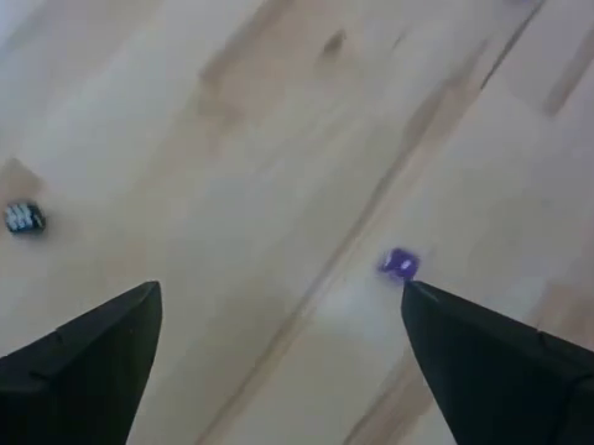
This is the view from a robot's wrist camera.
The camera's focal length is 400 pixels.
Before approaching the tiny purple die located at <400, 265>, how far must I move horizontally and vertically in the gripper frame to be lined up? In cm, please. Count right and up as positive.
(6.8, -3.5)
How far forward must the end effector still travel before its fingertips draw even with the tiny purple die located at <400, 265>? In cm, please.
9.2
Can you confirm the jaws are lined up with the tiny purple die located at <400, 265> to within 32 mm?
No.
